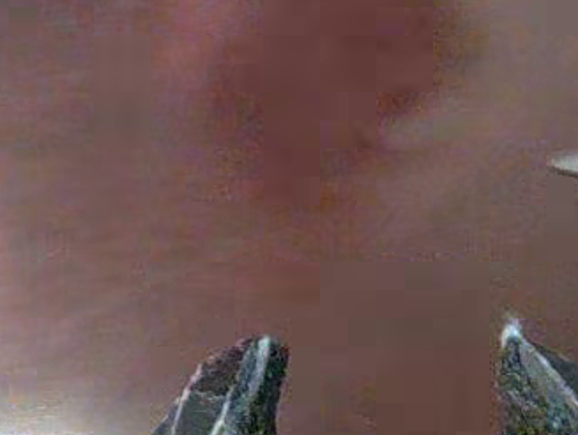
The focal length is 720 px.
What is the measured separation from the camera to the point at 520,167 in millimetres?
217

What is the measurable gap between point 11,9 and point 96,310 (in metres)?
0.180

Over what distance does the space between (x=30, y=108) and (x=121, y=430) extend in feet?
0.463

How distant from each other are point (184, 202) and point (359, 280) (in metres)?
0.061

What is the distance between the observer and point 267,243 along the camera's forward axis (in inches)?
8.06

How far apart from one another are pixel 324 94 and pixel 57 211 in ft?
0.319

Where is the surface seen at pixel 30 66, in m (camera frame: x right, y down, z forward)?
(-0.102, -0.059, 0.282)

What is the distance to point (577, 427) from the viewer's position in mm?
82

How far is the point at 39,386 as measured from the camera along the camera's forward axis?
0.180 m

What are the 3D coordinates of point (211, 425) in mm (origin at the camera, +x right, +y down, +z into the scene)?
(-9, 24, 84)

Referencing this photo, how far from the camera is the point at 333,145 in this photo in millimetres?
231

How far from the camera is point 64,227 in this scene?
0.717 ft

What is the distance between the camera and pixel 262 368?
9.7cm

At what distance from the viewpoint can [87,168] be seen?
0.236 meters

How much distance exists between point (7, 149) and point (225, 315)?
0.111 meters

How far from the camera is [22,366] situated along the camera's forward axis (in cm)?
18.4

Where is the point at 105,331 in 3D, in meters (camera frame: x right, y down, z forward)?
(-0.049, 0.030, 0.191)

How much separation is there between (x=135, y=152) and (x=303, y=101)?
0.060m
